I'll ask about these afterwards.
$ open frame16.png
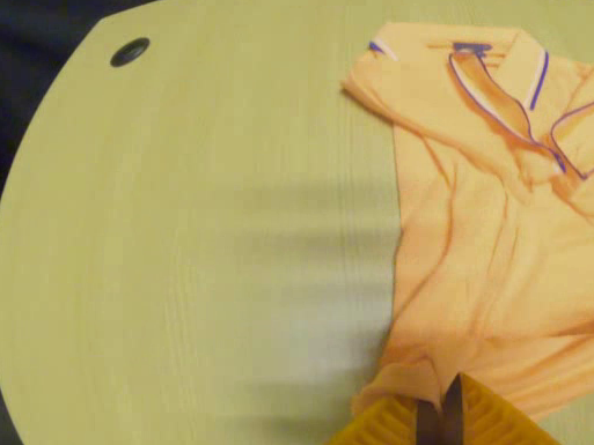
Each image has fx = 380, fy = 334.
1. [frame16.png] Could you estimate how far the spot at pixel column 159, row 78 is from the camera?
417 mm.
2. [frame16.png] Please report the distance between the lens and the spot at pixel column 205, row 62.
404 mm.
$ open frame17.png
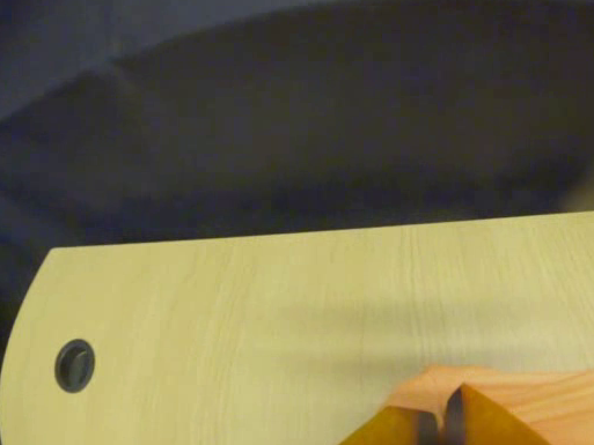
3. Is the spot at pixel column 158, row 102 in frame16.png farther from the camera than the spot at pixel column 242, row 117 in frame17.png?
Yes.
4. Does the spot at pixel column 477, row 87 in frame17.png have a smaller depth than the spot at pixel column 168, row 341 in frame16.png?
Yes.
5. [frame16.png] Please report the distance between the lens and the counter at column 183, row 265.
296 mm.
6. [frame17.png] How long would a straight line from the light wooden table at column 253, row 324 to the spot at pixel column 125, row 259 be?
209 mm.
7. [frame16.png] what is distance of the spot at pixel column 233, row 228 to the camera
297 mm.
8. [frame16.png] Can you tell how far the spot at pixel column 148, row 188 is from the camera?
339 mm.
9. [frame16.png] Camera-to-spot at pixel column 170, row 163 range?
344 mm.
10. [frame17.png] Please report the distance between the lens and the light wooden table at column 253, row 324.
307 mm.
